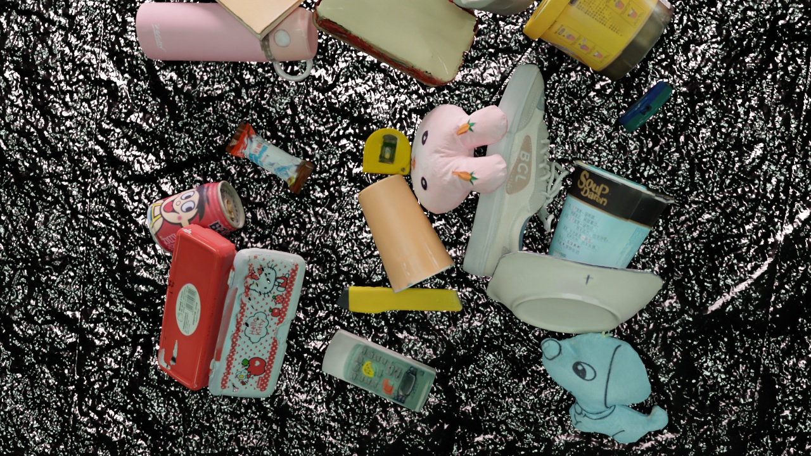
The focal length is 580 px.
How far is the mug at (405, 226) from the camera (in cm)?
67.2
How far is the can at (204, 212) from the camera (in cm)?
69.6
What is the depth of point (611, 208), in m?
0.584
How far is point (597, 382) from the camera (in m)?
0.630
